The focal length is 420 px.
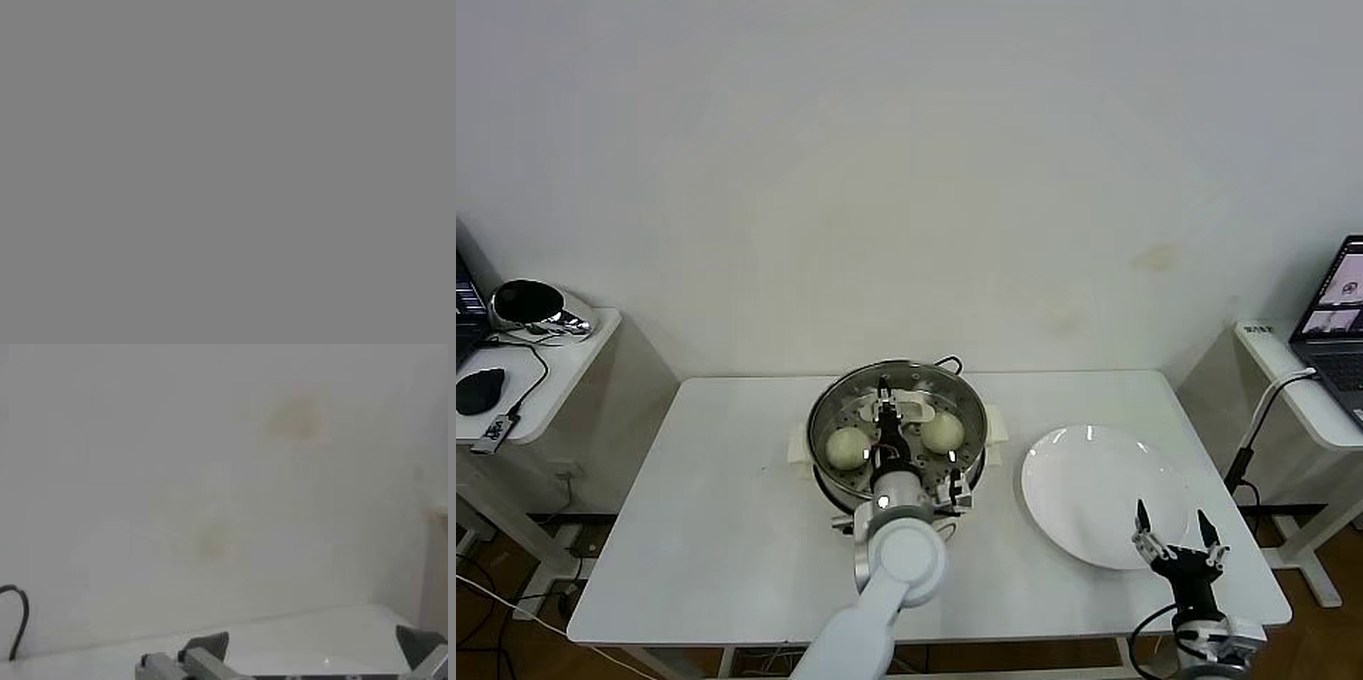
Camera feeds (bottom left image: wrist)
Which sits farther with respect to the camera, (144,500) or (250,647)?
(144,500)

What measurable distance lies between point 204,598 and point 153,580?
0.087 meters

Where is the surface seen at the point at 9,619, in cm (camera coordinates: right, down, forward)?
(-31.8, 16.4, 67.3)

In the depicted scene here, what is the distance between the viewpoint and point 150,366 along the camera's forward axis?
2.173 feet

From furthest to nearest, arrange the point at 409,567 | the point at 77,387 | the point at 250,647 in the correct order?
the point at 409,567
the point at 77,387
the point at 250,647

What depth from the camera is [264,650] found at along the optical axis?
56.5cm

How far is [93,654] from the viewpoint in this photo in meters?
0.641

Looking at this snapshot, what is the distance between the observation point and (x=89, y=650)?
0.661m

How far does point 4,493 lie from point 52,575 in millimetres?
136

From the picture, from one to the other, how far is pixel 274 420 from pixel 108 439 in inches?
10.09

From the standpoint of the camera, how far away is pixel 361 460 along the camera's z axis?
699 mm

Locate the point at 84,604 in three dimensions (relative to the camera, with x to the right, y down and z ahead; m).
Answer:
(-0.213, 0.145, 0.679)

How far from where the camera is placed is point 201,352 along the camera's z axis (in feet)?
2.185

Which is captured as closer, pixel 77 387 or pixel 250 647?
pixel 250 647

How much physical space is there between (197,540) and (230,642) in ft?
0.566

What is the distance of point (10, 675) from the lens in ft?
2.017

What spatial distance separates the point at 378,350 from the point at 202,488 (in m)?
0.376

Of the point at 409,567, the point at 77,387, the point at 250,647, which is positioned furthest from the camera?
the point at 409,567

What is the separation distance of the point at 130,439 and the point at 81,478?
93mm

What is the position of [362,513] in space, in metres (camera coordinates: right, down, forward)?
(0.244, 0.003, 0.705)

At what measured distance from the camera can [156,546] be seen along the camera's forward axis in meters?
0.681

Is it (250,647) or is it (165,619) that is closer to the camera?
(250,647)

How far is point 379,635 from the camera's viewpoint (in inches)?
22.43
